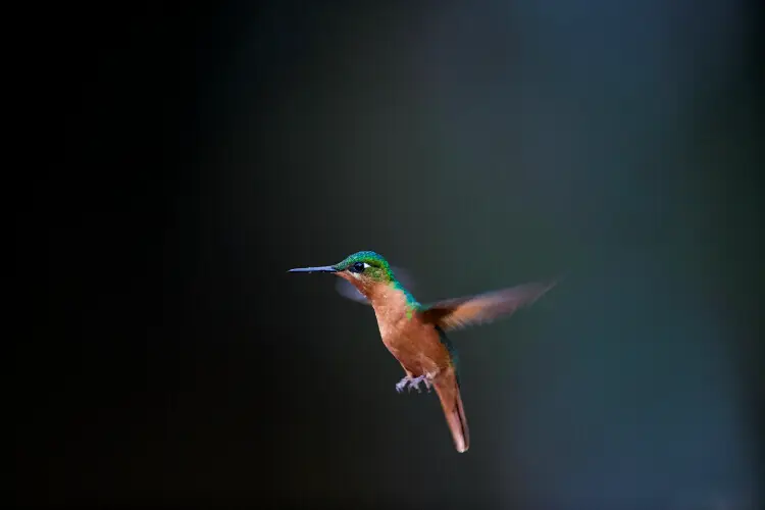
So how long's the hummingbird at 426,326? About 104 mm.
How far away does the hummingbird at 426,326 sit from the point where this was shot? About 376 mm.
